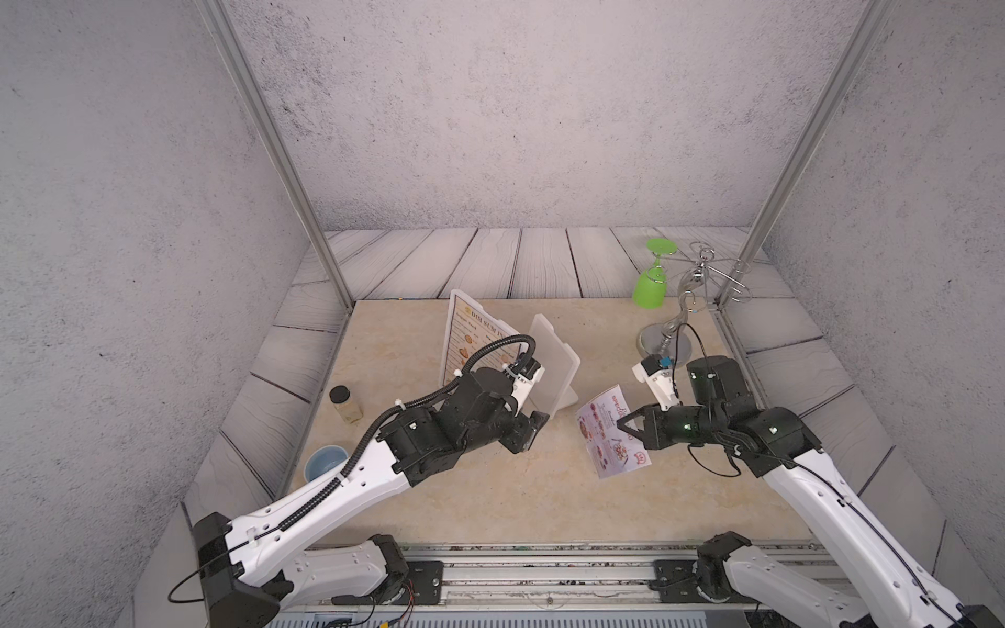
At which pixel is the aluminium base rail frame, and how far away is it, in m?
(523, 584), 0.758 m
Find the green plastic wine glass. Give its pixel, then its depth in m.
(650, 286), 1.024 m
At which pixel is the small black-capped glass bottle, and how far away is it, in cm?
(339, 395), 91.0 cm
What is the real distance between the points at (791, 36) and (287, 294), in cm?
119.5
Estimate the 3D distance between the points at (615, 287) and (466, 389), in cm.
86.2
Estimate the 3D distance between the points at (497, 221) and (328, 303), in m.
0.558
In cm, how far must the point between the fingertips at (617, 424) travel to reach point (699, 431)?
15.0
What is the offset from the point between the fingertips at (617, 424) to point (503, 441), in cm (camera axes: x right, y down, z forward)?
-20.3, 0.6, -8.7
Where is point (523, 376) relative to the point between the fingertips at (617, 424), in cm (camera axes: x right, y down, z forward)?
-17.3, -10.0, -11.8
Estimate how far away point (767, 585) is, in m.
0.561
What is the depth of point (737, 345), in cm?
118.5
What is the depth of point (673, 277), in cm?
93.7
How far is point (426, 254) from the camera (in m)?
1.141
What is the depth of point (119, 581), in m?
0.549
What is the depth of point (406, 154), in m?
0.927
